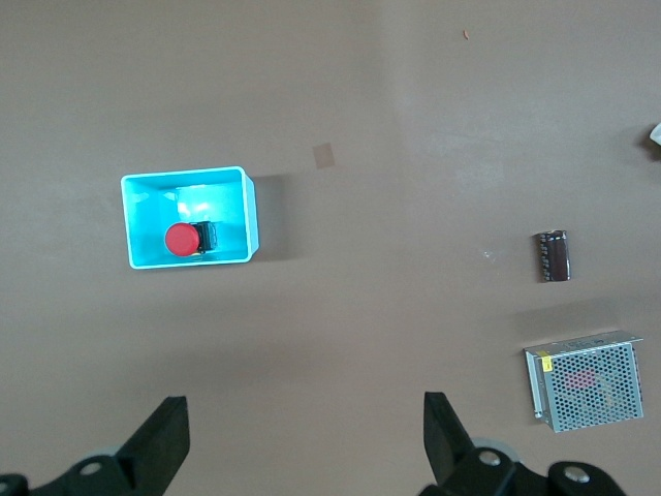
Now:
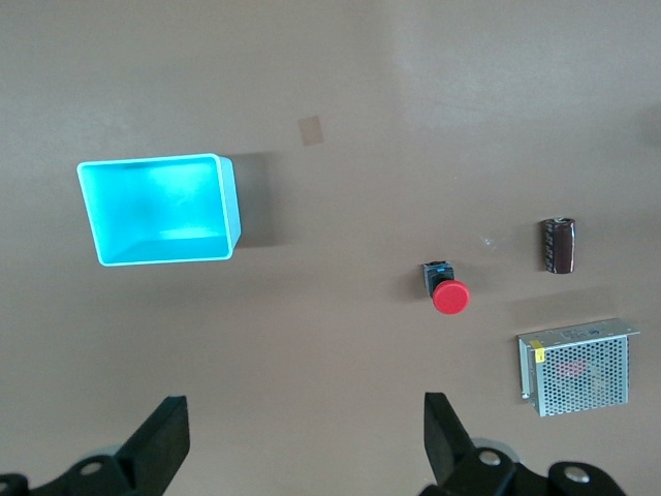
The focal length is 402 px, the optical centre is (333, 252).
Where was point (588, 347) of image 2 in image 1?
[594, 355]
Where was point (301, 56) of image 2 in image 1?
[315, 94]
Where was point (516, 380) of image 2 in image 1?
[528, 398]
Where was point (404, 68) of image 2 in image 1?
[403, 103]
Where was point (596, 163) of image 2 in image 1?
[579, 181]
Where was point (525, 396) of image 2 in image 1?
[538, 415]
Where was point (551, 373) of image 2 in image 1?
[560, 383]
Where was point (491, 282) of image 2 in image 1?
[493, 294]
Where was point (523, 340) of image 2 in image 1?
[529, 352]
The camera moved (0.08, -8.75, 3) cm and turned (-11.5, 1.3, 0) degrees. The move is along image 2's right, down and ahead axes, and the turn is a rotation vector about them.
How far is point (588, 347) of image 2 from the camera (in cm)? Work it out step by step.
Same point in image 1: (594, 355)
Lens distortion: small
With the camera's turn undone = (594, 355) rotated by (11.5, -1.3, 0) degrees = (574, 271)
Parallax in y = 271 - 347 = -76 px
Pixels from centre = 271 - 252 = 19 px
Depth = (focal length × move down - pixels from centre × move ahead) / parallax = (402 × (-8.75) - 19 × 3) / (-76) = (-3517.5 - 57) / (-76) = -3574.5 / (-76) = 47.0 cm
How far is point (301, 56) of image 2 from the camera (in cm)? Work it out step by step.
Same point in image 1: (315, 94)
Lens distortion: small
With the camera's turn undone = (315, 94) rotated by (11.5, -1.3, 0) degrees = (303, -9)
Parallax in y = -9 - 56 = -65 px
Pixels from centre = -9 - 252 = -261 px
Depth = (focal length × move down - pixels from centre × move ahead) / parallax = (402 × (-8.75) - (-261) × 3) / (-65) = (-3517.5 - (-783)) / (-65) = -2734.5 / (-65) = 42.1 cm
